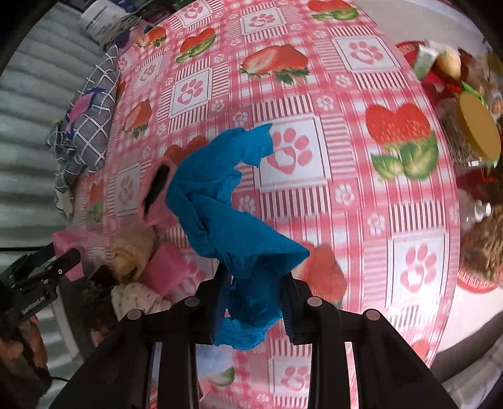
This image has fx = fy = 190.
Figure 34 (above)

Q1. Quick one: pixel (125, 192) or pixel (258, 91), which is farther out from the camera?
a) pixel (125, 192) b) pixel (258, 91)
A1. a)

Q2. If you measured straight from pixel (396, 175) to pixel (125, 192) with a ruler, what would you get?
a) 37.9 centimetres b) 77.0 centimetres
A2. a)

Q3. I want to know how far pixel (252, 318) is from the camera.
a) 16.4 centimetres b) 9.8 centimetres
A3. b)

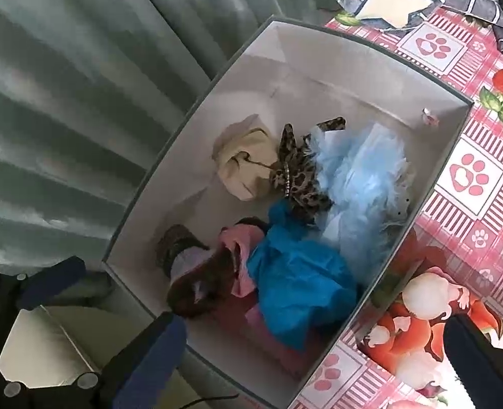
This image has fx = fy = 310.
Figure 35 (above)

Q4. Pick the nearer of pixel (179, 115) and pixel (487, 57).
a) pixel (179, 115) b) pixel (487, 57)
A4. b)

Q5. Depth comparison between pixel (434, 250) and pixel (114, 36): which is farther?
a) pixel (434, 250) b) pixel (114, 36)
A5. b)

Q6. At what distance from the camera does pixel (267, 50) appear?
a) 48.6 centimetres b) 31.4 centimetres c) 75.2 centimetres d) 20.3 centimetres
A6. b)

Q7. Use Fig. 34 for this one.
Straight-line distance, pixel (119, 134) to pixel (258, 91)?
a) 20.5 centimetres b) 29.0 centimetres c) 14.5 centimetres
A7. b)

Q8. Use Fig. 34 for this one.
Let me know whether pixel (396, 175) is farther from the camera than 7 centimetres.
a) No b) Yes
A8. b)

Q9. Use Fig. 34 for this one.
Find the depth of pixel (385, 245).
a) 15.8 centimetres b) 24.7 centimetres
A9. a)

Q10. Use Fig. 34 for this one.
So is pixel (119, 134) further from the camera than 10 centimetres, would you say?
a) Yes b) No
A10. a)

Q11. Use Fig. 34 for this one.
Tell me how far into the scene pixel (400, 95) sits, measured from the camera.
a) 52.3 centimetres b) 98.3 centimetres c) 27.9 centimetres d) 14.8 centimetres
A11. d)

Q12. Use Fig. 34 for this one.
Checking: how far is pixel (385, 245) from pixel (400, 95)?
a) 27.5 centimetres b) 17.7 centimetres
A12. b)

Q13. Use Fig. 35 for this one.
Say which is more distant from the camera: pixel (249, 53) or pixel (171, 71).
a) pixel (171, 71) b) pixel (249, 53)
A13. a)

